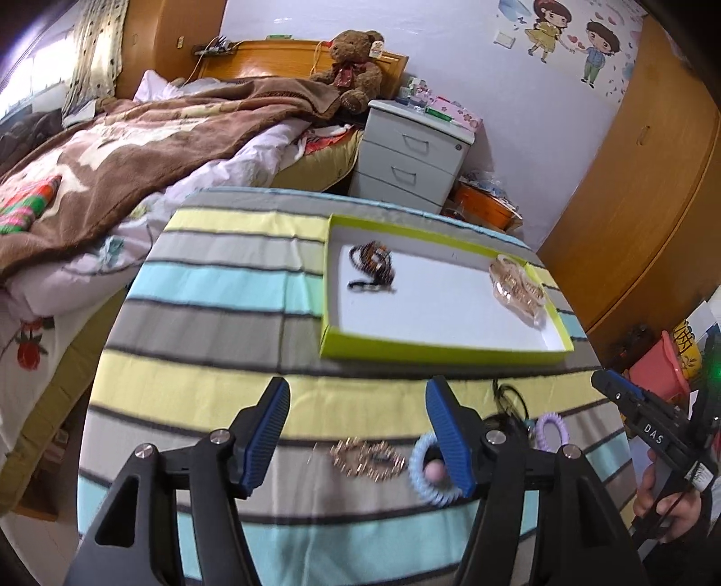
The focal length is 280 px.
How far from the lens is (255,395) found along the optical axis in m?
0.17

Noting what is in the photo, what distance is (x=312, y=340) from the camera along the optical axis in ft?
0.69

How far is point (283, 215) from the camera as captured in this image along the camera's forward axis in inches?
12.14

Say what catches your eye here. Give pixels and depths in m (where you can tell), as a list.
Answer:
- green-rimmed tray (433, 350): 0.200 m
- pink bead strand (349, 469)
- striped cloth (216, 289): 0.219 m
- purple coil band (552, 431)
- blue coil band (428, 473)
- dark bead necklace (372, 268)

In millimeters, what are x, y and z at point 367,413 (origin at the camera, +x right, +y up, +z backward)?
(8, -72, -185)

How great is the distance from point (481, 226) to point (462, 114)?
0.53 metres

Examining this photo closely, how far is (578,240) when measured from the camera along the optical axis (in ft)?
2.86

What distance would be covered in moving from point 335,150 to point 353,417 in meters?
0.94

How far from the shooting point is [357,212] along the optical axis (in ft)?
1.15

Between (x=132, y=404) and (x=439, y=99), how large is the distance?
1392 millimetres

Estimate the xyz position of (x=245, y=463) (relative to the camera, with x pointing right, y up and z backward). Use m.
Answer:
(-0.031, -0.043, -0.065)

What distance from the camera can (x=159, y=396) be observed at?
0.490ft

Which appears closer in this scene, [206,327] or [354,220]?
[206,327]

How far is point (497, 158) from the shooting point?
1113 millimetres

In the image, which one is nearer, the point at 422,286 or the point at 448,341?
the point at 448,341

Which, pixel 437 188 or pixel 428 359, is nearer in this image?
pixel 428 359

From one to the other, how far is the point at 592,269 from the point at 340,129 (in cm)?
108.3

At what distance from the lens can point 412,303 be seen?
0.26 meters
